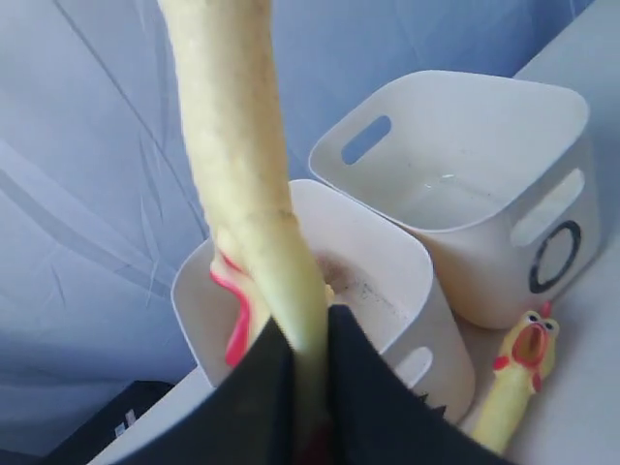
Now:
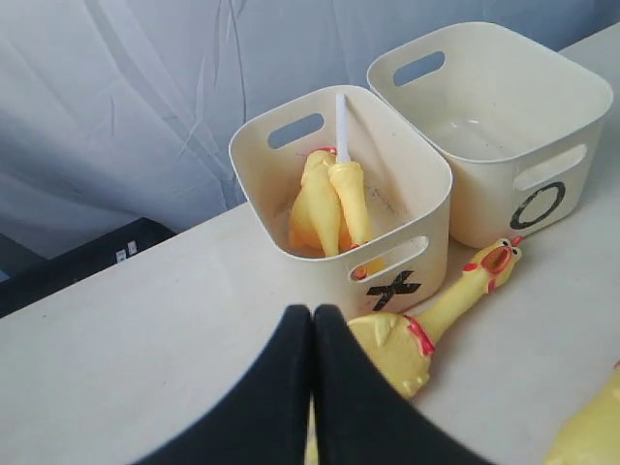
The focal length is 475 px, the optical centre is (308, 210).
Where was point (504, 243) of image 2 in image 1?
[531, 318]
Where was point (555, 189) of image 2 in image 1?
[566, 231]
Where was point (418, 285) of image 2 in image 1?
[444, 407]
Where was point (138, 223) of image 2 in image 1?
[132, 388]
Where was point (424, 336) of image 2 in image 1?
out of view
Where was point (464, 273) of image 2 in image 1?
[496, 374]
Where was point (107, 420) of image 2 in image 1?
out of view
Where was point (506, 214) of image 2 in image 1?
[519, 279]
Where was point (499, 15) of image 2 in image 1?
[441, 61]
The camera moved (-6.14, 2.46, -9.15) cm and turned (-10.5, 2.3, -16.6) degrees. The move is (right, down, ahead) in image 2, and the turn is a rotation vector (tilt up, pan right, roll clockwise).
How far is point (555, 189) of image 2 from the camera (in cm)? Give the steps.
Match in image 1: (566, 231)
Lens distortion: small
Corrected for the turn = (566, 231) rotated by (10.5, -2.3, 16.6) degrees = (537, 214)
Shift in y = 214 − 189 = 25 px
Pixels from centre = 214 − 210 = 4 px
Depth = (focal length × move down − pixels from centre × move ahead) ÷ shift = (475 × 2.46 − 4 × (-9.15)) ÷ 25 = (1168.5 − (-36.6)) ÷ 25 = 1205.1 ÷ 25 = 48.2 cm
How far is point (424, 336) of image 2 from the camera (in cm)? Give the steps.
Match in image 1: out of view, so can't triangulate
Depth ≈ 43.2 cm
